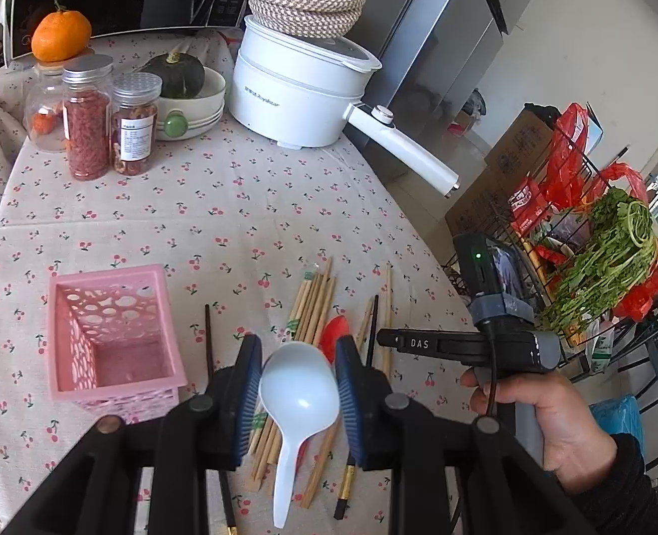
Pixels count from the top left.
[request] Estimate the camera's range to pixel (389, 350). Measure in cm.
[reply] 32.4 cm
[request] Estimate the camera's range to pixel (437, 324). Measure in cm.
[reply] 37.9 cm
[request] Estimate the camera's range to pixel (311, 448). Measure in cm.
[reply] 23.0 cm
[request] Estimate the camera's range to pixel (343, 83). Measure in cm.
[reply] 38.8 cm
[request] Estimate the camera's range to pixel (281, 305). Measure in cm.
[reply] 30.5 cm
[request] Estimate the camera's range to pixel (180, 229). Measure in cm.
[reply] 30.4 cm
